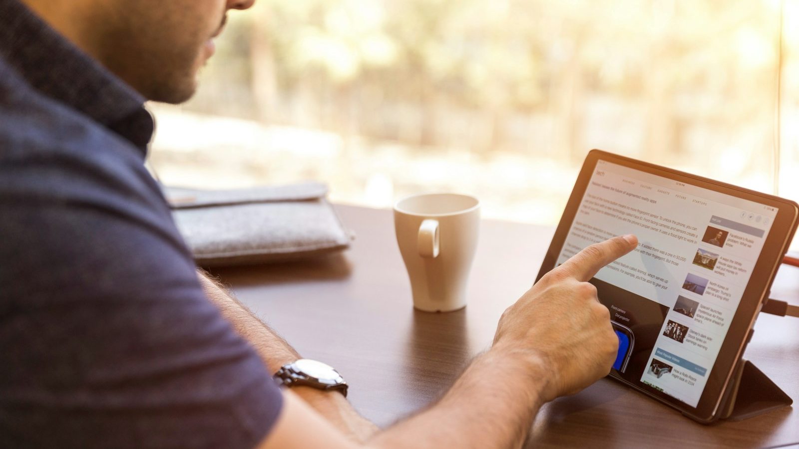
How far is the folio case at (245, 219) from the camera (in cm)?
110.6
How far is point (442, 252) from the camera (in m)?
0.88
